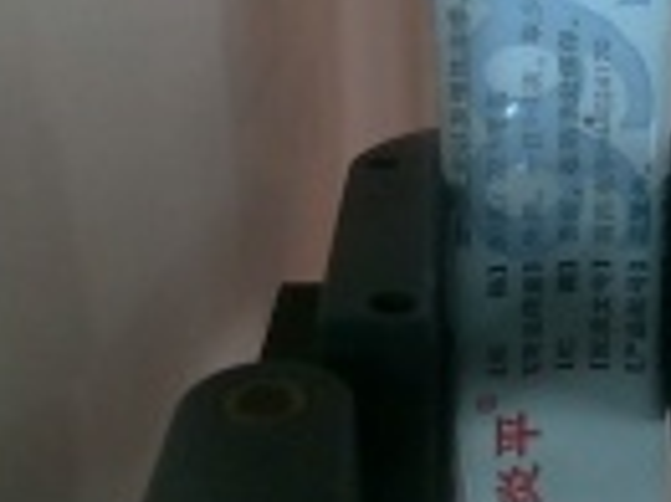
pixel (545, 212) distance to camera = 0.091 m
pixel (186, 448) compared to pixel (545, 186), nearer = pixel (186, 448)
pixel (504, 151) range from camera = 0.090 m
